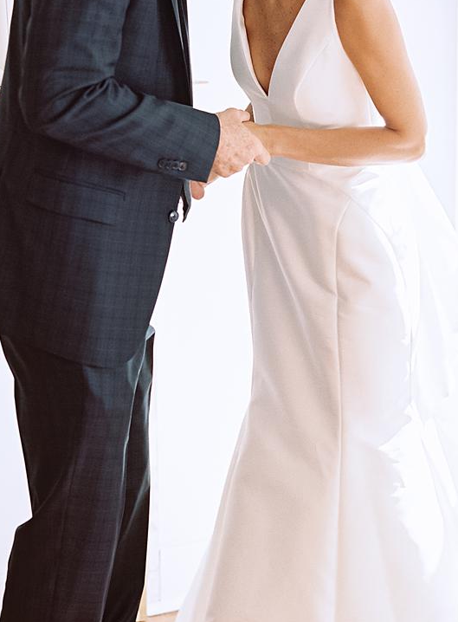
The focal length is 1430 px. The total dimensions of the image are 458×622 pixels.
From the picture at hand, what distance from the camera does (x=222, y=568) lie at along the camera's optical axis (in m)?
2.67

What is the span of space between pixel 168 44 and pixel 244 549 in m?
0.93

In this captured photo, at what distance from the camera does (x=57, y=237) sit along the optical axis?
2374 mm

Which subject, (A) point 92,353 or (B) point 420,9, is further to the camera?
(B) point 420,9

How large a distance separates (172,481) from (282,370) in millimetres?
935

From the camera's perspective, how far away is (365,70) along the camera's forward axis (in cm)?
250

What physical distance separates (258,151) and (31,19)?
0.43m

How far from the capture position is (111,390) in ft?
8.04

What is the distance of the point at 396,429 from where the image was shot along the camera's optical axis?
259 cm

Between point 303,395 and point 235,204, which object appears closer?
point 303,395

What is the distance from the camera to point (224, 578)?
266cm

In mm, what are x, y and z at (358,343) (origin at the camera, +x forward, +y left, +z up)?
(2556, -231, -58)

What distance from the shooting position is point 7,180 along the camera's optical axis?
243 centimetres

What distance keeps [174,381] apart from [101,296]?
3.55ft

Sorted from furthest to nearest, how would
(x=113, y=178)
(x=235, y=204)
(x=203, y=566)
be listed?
1. (x=235, y=204)
2. (x=203, y=566)
3. (x=113, y=178)

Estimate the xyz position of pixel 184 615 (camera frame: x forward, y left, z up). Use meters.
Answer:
(2.97, 0.09, -0.62)

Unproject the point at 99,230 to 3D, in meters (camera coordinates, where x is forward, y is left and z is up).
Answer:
(2.38, 0.21, 0.13)

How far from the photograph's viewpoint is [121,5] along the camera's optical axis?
228 cm

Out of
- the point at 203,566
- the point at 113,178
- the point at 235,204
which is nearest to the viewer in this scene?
the point at 113,178

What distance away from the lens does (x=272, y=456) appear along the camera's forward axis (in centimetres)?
264

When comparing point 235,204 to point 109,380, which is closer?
point 109,380

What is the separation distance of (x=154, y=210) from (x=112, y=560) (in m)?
0.63

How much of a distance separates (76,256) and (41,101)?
27 cm
